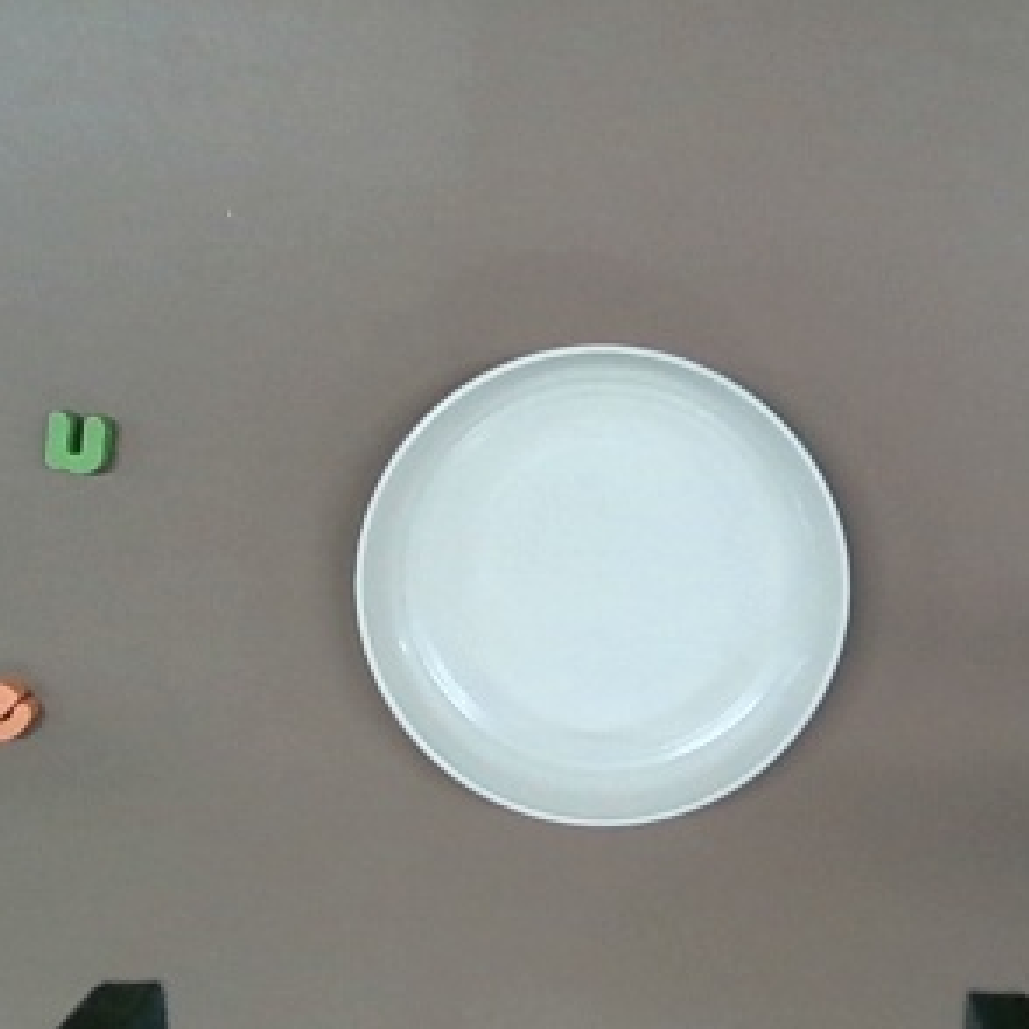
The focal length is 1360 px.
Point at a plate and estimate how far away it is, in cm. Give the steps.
Location: (600, 561)
Endpoints: (358, 586), (848, 586)
Span in the image = 848 - 358 = 490 px
Physical span ≈ 19.8 cm
Distance from the camera = focal length * physical span / span in the image = 1360 * 19.8 / 490 = 55.0 cm
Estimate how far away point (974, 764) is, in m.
0.585
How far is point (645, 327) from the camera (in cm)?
55.2
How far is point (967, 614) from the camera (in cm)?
57.3
